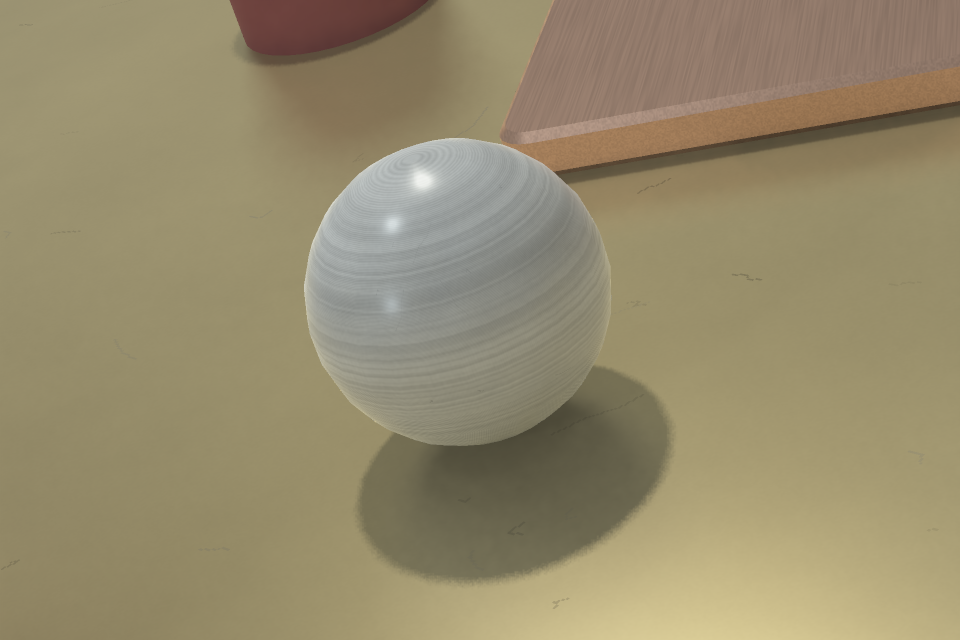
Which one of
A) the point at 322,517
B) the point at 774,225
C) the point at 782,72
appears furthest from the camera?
the point at 782,72

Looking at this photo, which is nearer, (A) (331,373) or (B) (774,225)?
(A) (331,373)

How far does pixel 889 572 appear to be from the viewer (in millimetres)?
355

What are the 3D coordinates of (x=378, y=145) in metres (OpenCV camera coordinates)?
(-0.025, -0.043, 0.557)

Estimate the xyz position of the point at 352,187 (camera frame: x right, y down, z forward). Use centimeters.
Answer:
(-2.3, -2.4, 40.7)

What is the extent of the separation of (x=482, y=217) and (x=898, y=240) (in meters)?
0.097

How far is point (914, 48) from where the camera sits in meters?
0.486

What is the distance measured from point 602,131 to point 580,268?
0.357ft

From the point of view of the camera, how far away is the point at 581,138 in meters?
0.504

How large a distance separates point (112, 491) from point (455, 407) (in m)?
0.089

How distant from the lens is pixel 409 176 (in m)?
0.398

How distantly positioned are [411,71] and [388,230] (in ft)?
0.672

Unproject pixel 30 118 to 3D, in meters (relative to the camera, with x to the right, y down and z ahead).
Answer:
(-0.129, -0.058, 0.646)

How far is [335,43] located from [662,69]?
0.136m

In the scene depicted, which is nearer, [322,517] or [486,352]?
[486,352]

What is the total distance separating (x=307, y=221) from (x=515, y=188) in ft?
0.466

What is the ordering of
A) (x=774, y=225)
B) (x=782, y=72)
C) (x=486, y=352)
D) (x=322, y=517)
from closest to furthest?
(x=486, y=352) < (x=322, y=517) < (x=774, y=225) < (x=782, y=72)

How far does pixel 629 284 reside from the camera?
459 millimetres

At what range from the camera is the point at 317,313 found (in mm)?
403

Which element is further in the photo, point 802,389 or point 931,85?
point 931,85

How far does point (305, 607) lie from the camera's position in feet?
1.295

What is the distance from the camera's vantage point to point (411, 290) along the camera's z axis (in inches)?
15.31

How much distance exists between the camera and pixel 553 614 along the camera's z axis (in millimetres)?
372
